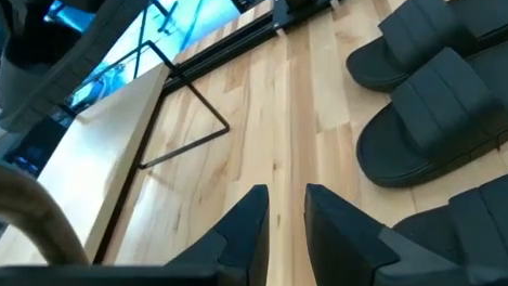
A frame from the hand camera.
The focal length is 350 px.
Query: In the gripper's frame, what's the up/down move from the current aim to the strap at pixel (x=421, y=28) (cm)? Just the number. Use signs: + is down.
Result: -4.0
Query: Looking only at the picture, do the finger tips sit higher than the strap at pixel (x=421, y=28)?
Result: no
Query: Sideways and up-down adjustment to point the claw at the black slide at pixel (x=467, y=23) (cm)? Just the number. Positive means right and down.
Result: (20.9, -4.5)
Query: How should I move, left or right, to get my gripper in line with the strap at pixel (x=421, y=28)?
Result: right
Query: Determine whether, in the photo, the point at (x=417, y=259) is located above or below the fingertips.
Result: below
